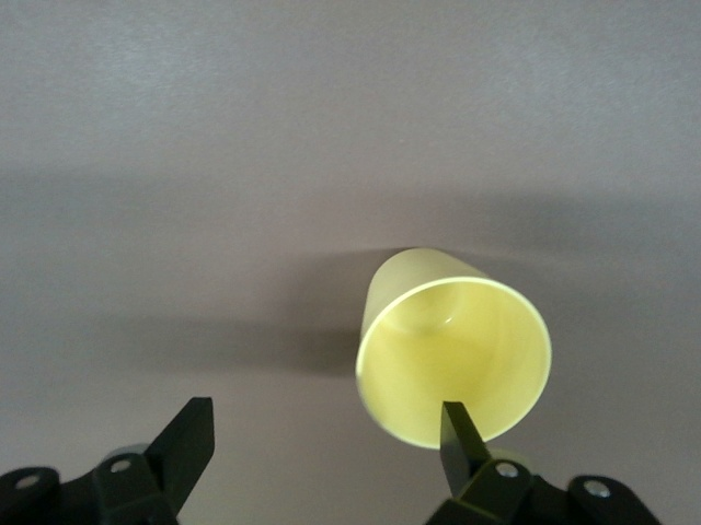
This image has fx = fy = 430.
Tell me the distance from the viewpoint to the spot at x=301, y=96. Measure in millimeters. Leave out the unit.
207

Determine the additional camera distance of the spot at x=673, y=381 over the spot at x=308, y=55. Measure in millimeters. Leave out the unit.
61

Tell me: the spot at x=187, y=351 or the spot at x=65, y=132, which is nearer the camera?
spot at x=65, y=132

Compute the depth of the spot at x=562, y=62 in camera coordinates. Measure in millimeters. Leave out the unit.
206

is the spot at x=360, y=209 further away than 100 millimeters from cam
Yes.

